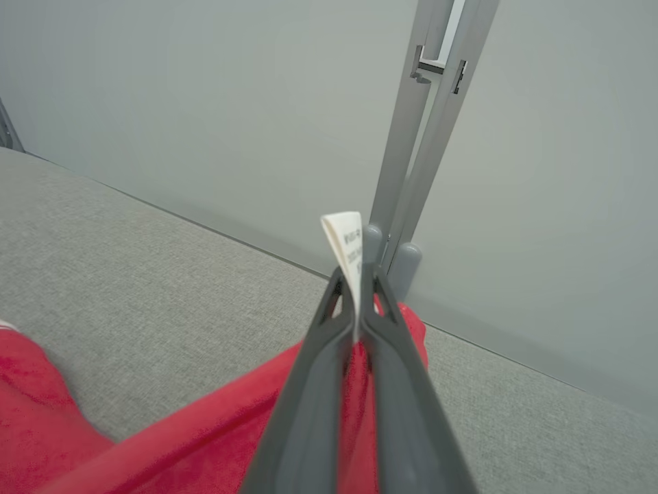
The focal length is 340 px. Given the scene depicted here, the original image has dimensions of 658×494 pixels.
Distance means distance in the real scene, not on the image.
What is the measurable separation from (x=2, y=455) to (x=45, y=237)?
199mm

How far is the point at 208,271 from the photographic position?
290 millimetres

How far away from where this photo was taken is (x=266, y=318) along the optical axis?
25.8 cm

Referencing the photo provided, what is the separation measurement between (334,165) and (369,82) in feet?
0.44

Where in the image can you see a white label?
(349,243)

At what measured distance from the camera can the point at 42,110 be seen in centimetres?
76.6

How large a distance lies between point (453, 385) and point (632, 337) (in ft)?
1.38

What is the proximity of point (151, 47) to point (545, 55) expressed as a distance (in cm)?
56.7

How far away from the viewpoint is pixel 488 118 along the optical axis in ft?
1.28

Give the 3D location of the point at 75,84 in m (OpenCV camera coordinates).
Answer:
(-0.501, -0.320, 0.672)

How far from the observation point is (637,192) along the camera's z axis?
362 mm

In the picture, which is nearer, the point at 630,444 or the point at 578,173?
the point at 630,444

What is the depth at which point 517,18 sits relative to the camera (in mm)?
328

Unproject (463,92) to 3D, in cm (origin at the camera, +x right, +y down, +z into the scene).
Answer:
(15.9, -18.2, 38.8)

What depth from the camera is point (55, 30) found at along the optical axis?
24.15 inches

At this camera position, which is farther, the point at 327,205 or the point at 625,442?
the point at 327,205

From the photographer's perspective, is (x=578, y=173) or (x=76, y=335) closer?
(x=76, y=335)

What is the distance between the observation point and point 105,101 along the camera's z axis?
661 mm
